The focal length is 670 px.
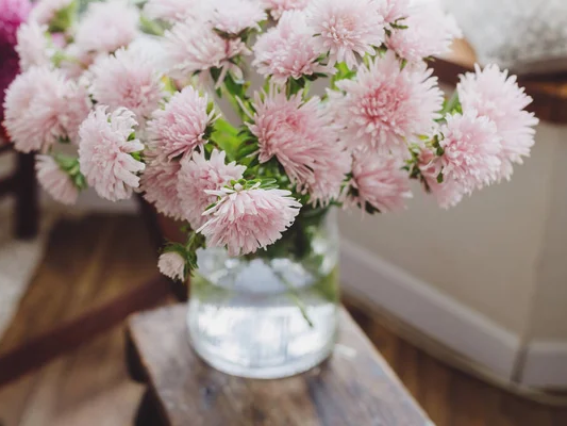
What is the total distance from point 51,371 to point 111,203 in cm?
63

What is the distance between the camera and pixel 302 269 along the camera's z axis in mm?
815

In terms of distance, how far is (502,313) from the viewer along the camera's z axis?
1461 mm

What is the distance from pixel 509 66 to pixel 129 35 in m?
0.75

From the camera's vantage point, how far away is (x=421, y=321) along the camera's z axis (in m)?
1.62

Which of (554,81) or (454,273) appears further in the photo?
(454,273)

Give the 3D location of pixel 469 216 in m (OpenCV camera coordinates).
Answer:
(0.39, 0.01, 1.42)

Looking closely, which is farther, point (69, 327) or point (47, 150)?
point (69, 327)

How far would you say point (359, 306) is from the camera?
1.71 meters

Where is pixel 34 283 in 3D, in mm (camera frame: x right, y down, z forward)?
(-649, 184, 1735)

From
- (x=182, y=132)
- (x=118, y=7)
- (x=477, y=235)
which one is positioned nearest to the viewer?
(x=182, y=132)

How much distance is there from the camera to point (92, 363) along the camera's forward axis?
1519 mm

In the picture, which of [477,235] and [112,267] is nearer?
[477,235]

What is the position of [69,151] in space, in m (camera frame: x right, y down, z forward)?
(-0.60, -0.17, 1.85)

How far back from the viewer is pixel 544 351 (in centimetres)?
144

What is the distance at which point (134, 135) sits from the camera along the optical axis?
591mm

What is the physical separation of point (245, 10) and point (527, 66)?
75 cm

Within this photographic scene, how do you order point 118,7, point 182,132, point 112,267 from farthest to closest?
point 112,267, point 118,7, point 182,132

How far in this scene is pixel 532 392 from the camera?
1465 mm

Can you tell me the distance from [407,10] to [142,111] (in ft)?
0.85

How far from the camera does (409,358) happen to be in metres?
1.56

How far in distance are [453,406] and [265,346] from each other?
0.76 m

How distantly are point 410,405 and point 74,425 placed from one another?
31.7 inches
